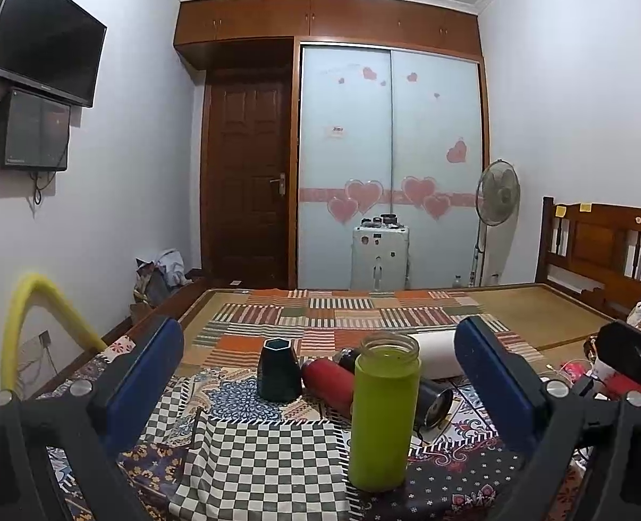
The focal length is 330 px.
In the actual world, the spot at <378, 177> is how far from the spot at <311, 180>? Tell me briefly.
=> I get 0.5 m.
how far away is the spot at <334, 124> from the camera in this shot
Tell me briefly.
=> About 2.2 m from the camera.
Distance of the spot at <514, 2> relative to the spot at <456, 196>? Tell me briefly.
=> Approximately 1.6 m.
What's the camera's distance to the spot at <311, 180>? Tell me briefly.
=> 2.3 m or so.
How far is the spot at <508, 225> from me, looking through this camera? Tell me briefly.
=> I'd say 2.0 m.
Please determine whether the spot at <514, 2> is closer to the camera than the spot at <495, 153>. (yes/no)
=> yes
